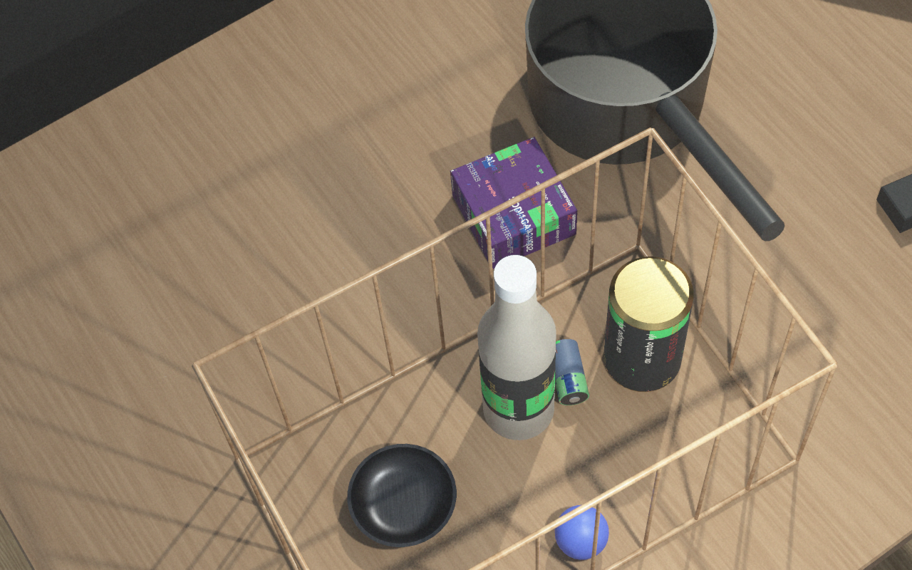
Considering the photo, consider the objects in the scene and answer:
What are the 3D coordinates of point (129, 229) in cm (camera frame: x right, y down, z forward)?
(-29.7, -5.0, 137.5)

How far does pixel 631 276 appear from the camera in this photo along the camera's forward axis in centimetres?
118.8

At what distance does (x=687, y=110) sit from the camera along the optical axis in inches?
50.87

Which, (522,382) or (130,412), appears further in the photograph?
(130,412)

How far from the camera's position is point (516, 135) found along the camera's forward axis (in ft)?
4.609

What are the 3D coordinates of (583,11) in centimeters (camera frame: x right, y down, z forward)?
(12.2, -26.0, 143.8)

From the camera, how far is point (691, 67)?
1428mm

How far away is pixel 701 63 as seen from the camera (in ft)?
4.608

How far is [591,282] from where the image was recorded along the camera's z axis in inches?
52.20

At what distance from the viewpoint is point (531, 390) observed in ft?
3.853

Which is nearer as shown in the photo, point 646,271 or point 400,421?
point 646,271

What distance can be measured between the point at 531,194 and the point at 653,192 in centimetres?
24.3

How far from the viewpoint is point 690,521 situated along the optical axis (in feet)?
3.971

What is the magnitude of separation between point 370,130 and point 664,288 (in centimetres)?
36.8

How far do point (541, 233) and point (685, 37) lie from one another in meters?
0.314

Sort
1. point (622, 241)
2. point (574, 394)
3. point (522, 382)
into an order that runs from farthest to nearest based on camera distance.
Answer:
point (622, 241) → point (574, 394) → point (522, 382)

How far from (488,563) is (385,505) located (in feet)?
0.750
